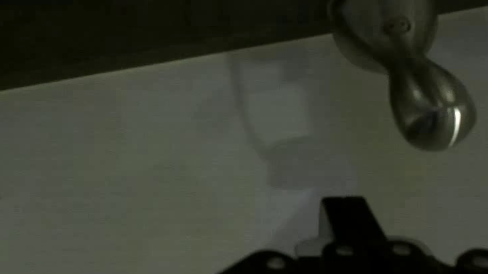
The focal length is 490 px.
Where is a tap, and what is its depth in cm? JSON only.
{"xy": [381, 5], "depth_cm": 21.9}
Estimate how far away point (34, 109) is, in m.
0.371
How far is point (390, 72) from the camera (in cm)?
21.1
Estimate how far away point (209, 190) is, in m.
0.356
